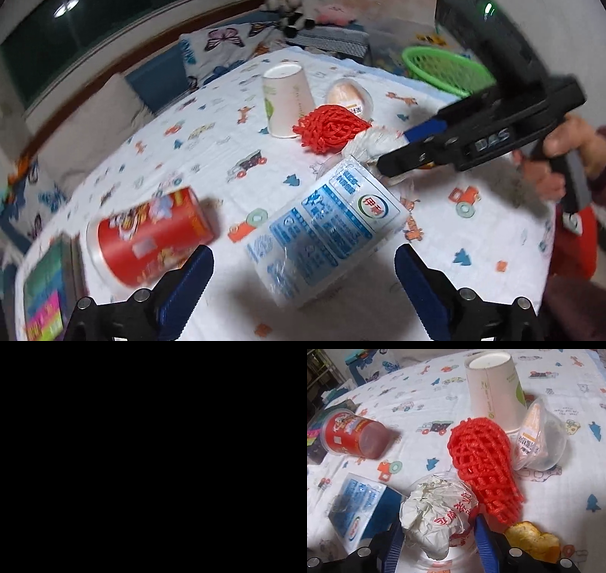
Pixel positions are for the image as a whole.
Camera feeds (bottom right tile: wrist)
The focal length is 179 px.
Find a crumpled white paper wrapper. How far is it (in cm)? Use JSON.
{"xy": [438, 514], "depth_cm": 10.2}
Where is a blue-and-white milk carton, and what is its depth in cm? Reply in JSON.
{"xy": [363, 509], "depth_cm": 13.2}
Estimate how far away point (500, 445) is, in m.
0.14
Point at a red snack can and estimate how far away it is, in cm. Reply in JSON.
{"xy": [354, 435], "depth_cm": 23.1}
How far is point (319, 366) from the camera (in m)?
1.44
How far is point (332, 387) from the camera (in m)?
1.69
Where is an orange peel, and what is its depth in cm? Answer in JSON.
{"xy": [533, 540], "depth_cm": 10.8}
